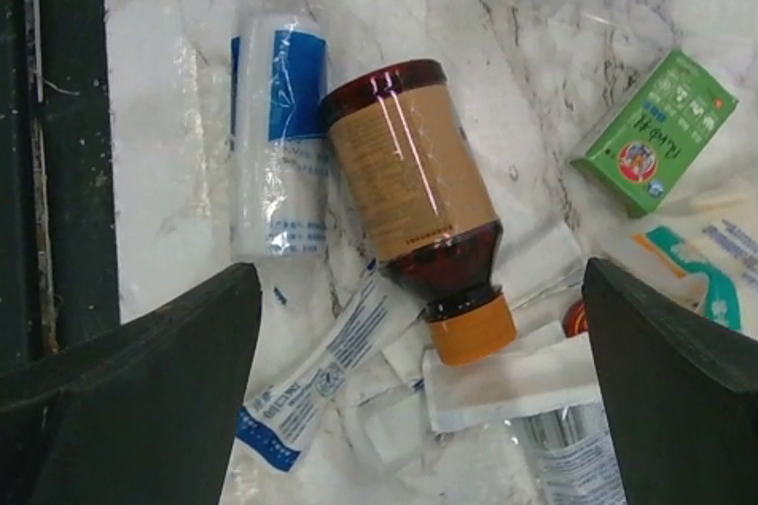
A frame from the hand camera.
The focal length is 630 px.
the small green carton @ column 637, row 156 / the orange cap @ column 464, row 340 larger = The small green carton.
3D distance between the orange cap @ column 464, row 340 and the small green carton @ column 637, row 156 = 9.2cm.
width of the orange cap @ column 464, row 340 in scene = 1.6cm.
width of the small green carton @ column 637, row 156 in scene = 3.3cm.
